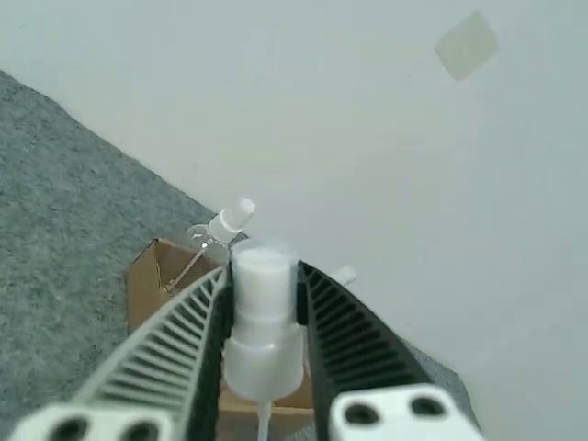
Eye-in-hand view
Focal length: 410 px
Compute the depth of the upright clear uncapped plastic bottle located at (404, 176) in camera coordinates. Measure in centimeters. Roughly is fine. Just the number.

no upright clear uncapped plastic bottle visible

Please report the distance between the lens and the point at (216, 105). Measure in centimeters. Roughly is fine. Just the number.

48

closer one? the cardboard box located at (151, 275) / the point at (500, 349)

cardboard box located at (151, 275)

